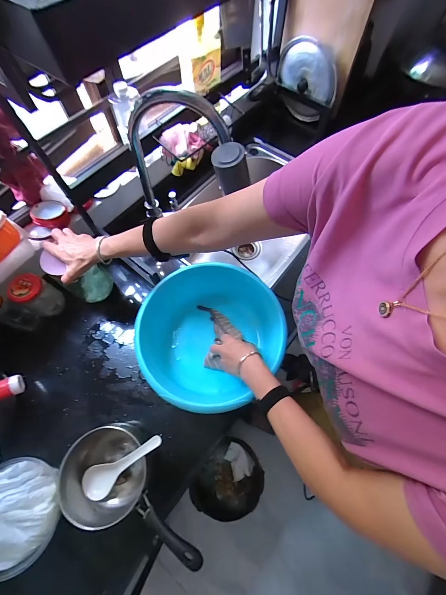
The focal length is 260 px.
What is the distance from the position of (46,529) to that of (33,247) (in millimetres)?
557

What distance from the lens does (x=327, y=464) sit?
1.033ft

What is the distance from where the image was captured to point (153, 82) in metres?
0.665

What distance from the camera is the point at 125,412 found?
578mm

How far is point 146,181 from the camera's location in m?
0.615

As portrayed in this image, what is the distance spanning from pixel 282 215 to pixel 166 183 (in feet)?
1.889

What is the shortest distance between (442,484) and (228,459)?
3.163ft

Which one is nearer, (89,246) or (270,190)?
(270,190)

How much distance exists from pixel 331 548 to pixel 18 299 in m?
1.407

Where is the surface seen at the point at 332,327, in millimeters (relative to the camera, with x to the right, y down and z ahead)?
(132, 36, 308)

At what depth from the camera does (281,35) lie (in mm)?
762

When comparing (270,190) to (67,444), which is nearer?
(270,190)

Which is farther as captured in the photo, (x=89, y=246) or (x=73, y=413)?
(x=73, y=413)

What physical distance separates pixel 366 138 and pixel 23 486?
67.8 centimetres

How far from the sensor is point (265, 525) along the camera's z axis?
103.4 centimetres

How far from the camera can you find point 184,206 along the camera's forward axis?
33.54 inches

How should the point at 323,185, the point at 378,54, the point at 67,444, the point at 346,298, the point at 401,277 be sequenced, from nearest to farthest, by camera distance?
the point at 401,277, the point at 323,185, the point at 346,298, the point at 67,444, the point at 378,54

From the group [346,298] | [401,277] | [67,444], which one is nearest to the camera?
[401,277]

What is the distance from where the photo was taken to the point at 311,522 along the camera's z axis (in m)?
1.042

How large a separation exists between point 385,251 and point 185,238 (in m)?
0.282

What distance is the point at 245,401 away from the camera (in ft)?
1.558

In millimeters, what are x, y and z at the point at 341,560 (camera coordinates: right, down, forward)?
(466, 1038, 1012)

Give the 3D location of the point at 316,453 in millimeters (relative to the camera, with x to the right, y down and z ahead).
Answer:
(121, 201, 332)
